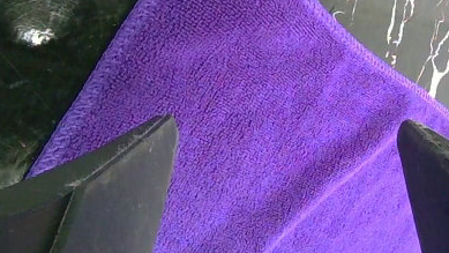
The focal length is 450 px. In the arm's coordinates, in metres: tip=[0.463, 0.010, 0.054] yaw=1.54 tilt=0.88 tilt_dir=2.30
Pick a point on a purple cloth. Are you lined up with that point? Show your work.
Purple cloth: at (286, 246)
Going straight down, the gripper lands at: (218, 98)
Error right in the image ≈ 0.038 m
Error up in the image ≈ -0.091 m
Image right, in the arm's axes = (cos(yaw), sin(yaw)) = (cos(1.54), sin(1.54)) = (0.031, 1.000)
Image up, in the arm's axes = (-sin(yaw), cos(yaw)) = (-1.000, 0.031)
Move = error right × image right + error up × image up = 0.038 × (0.031, 1.000) + (-0.091) × (-1.000, 0.031) = (0.092, 0.035) m
New position = tip + move = (0.463, 0.010) + (0.092, 0.035) = (0.555, 0.045) m
Length of the move = √(0.092² + 0.035²) = 0.098 m
Lined up (within 0.02 m)? 0.098 ≥ 0.02, so no
